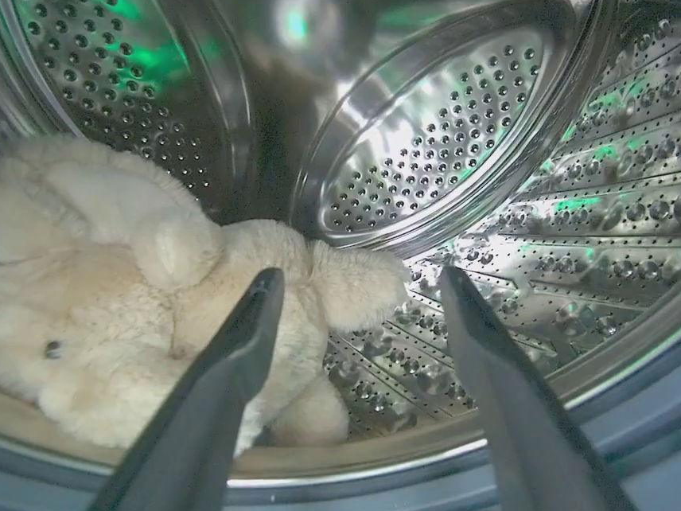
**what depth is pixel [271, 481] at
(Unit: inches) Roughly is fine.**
7 inches

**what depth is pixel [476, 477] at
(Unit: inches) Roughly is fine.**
7 inches

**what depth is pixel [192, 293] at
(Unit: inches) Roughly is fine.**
8 inches

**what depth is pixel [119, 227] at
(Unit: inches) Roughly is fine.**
8 inches

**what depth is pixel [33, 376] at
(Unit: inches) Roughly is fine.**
7 inches

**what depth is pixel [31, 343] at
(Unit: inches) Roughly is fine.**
7 inches

